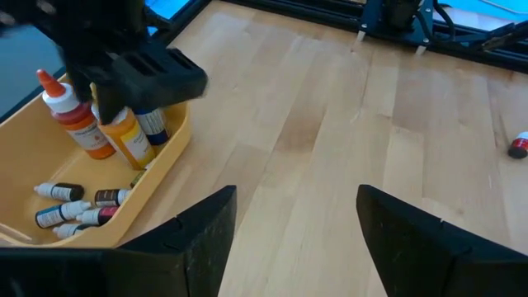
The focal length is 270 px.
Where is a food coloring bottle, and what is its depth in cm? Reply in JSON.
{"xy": [72, 115], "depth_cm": 26.0}
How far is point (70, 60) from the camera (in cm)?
19.8
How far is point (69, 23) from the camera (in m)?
0.174
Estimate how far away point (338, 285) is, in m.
0.260
